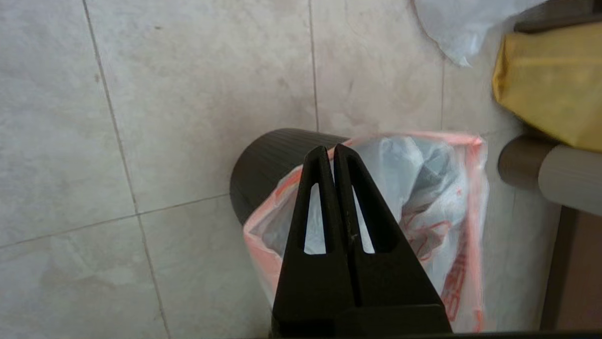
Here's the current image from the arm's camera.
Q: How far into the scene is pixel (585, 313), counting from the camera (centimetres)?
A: 103.3 cm
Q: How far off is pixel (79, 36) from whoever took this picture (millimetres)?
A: 397 mm
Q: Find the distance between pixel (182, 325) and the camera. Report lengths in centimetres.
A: 55.1 cm
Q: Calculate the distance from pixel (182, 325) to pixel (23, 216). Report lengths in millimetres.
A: 292 mm
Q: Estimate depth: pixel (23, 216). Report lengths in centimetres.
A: 41.6 cm
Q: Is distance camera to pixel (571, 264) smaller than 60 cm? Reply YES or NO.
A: NO
